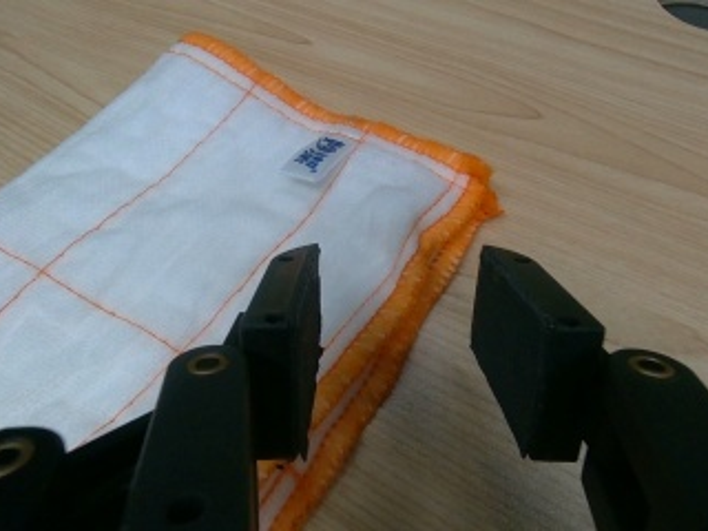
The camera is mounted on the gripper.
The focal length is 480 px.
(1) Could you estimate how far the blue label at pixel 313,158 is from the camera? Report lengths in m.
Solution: I'd say 0.149 metres.
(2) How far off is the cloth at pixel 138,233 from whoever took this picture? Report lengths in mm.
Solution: Around 136 millimetres.
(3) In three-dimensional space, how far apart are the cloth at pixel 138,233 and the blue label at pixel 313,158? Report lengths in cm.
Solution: Close to 5.6 centimetres.
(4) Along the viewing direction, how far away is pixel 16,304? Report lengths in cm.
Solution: 12.6 centimetres from the camera.
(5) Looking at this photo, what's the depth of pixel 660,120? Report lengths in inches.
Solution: The depth is 6.6 inches.
